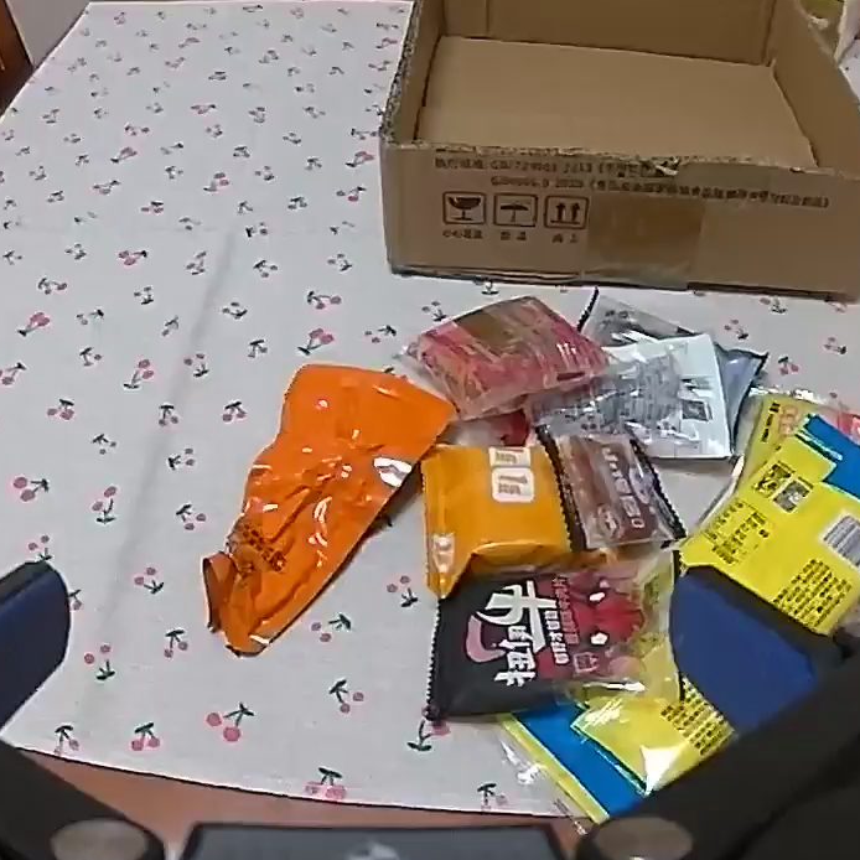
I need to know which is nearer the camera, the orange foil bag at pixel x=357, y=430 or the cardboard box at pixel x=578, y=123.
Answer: The orange foil bag, I think.
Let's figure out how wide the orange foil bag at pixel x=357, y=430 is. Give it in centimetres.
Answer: Approximately 5.3 centimetres.
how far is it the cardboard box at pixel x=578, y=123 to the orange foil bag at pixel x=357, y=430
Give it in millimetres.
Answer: Approximately 273 millimetres.
